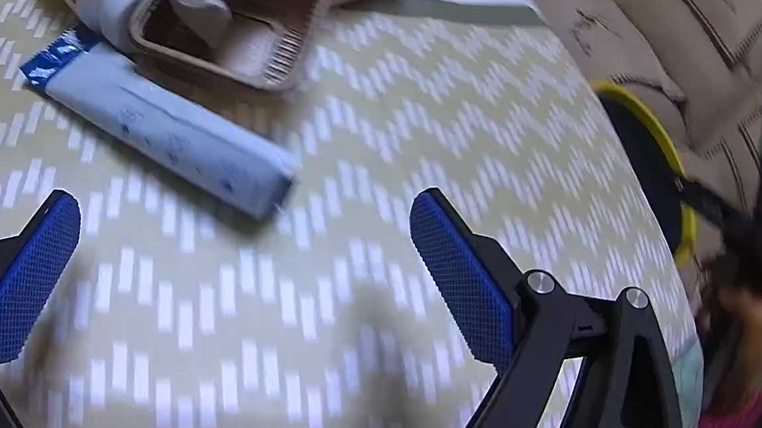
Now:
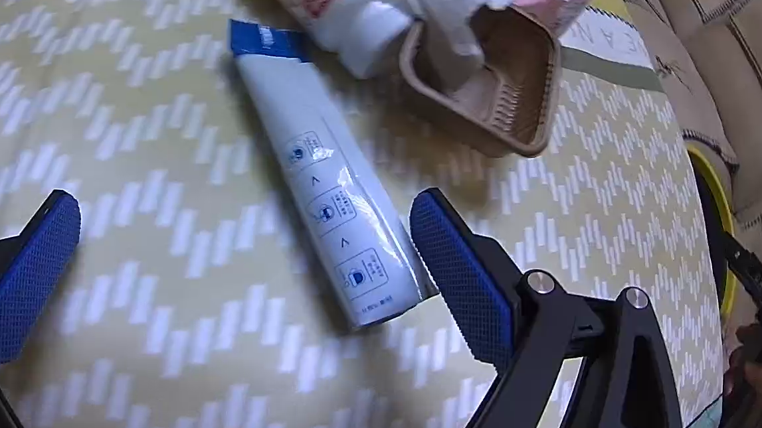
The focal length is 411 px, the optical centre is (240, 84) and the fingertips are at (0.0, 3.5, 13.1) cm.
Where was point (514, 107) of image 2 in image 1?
[293, 55]
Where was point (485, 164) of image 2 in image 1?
[270, 118]
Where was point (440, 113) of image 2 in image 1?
[188, 70]
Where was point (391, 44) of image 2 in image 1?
[127, 12]
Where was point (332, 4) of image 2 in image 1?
out of view
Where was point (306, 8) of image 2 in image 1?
out of view
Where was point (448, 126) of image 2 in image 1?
[210, 84]
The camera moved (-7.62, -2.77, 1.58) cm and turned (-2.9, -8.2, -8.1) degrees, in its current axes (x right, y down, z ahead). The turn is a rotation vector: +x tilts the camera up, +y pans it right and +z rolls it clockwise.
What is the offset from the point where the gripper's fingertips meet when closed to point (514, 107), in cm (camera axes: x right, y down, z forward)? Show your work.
Same point in image 1: (293, 55)
Lens distortion: too large to triangulate
Depth by eye: about 15.5 cm
Right of the camera: about 12.3 cm
Down from the camera: about 1.1 cm
From the fingertips = (right, down, depth) - fingertips = (12.3, 1.1, 15.5) - (0.0, 3.5, 13.1) = (12.3, -2.4, 2.4) cm
Between the fingers? no
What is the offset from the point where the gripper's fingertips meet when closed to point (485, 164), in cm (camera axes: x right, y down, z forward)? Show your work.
Same point in image 1: (270, 118)
Lens distortion: too large to triangulate
Depth by eye: about 16.1 cm
Right of the camera: about 11.2 cm
Down from the camera: about 3.7 cm
From the fingertips = (right, down, depth) - fingertips = (11.2, 3.7, 16.1) - (0.0, 3.5, 13.1) = (11.2, 0.2, 3.0) cm
Between the fingers? no
